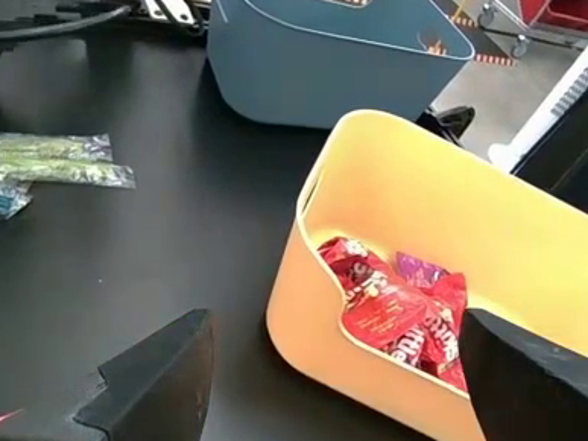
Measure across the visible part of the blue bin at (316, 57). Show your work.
Real size ≈ 27.0 cm
Edges: (207, 45), (465, 60)
Apparent size = √((465 - 207)² + (60 - 45)²) = 258 px
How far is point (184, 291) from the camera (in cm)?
35.8
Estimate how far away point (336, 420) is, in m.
0.333
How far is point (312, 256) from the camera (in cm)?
25.7
